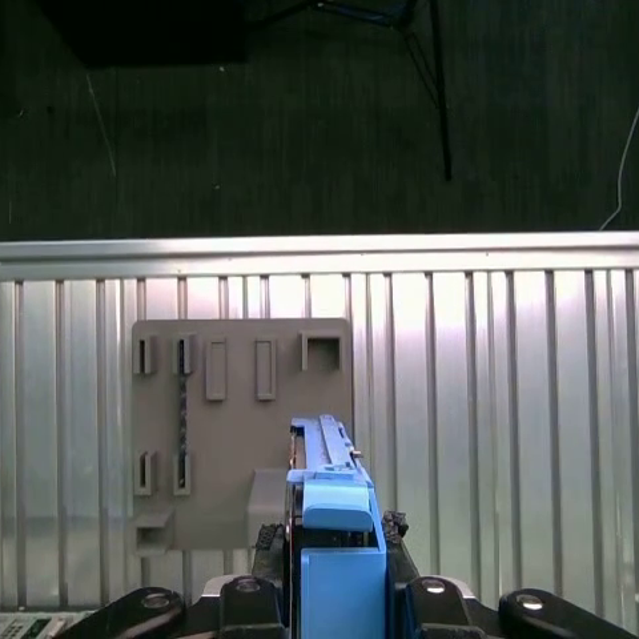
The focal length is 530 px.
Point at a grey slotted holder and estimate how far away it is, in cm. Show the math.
Location: (228, 441)
Edges: (240, 319), (242, 548)
Size in pixels = sqrt((242 - 240)**2 + (548 - 319)**2) = 229 px
Actual size ~ 21.3 cm
Depth = focal length * actual size / size in pixels = 530 * 21.3 / 229 = 49.3 cm
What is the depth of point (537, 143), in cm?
129.0
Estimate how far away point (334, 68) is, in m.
1.293
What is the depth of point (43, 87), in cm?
129.9
